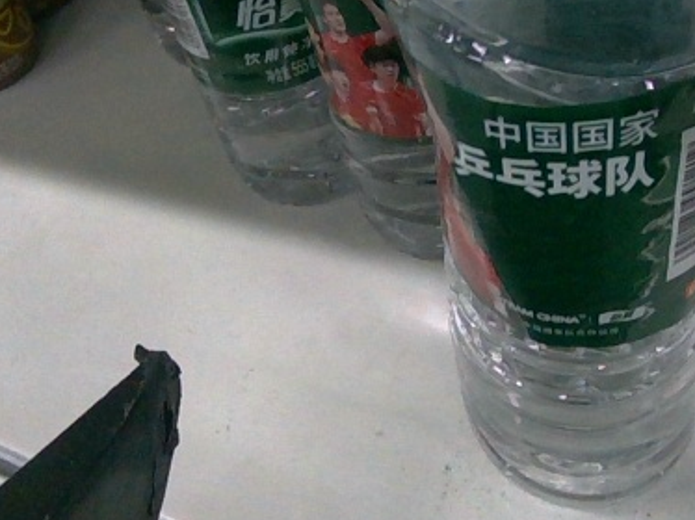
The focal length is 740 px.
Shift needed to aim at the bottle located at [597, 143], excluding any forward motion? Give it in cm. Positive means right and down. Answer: (1.5, -2.8)
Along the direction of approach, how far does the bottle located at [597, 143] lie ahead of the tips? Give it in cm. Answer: 1.2
